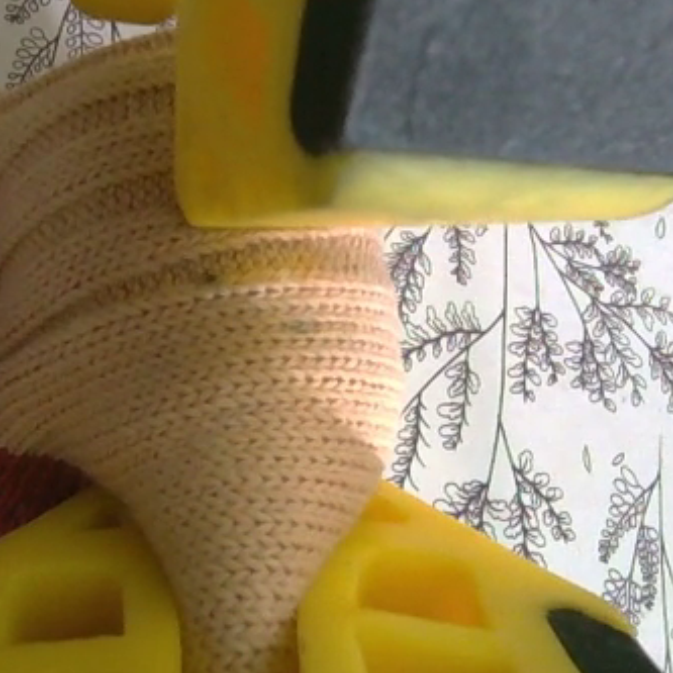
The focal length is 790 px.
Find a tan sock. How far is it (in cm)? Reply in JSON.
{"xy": [209, 368], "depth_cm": 6.9}
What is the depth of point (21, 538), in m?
0.07
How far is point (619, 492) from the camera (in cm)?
15.2
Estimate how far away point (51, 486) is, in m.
0.09
